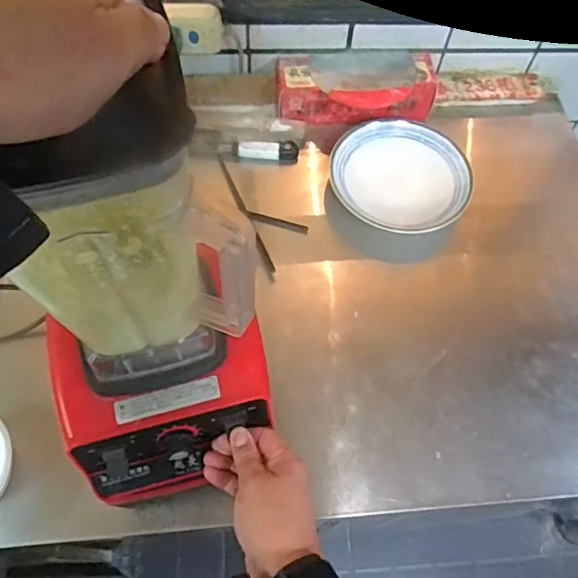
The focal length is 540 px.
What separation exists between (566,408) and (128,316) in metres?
0.54

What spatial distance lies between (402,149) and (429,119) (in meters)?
0.11

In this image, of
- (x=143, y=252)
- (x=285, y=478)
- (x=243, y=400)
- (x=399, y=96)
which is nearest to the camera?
(x=143, y=252)

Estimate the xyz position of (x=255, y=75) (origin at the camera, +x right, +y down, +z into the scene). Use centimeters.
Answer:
(-5.1, -32.5, 81.7)

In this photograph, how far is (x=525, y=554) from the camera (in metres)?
1.25

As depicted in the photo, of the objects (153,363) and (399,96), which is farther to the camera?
(399,96)

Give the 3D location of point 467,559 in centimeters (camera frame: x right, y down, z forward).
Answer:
(41.1, 62.2, 123.2)

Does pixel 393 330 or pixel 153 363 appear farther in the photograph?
pixel 393 330

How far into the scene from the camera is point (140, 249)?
29.9cm

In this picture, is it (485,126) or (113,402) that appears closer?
(113,402)

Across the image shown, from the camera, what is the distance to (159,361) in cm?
46.0

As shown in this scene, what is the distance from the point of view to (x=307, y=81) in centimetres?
77.4

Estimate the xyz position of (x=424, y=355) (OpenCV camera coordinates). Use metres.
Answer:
(0.167, 0.081, 0.659)

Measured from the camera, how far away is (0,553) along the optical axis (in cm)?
56.2

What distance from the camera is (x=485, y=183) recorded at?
784mm

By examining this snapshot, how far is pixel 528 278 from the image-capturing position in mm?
713

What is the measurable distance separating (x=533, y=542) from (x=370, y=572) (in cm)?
39.2

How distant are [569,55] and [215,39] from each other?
54.6cm

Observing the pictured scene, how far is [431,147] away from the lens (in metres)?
0.78

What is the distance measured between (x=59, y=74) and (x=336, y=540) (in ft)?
4.18

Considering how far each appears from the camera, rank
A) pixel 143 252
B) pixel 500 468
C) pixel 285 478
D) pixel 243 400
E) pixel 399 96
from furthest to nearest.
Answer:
pixel 399 96
pixel 500 468
pixel 243 400
pixel 285 478
pixel 143 252

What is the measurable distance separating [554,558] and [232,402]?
1163 millimetres

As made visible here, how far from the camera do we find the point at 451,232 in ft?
2.44
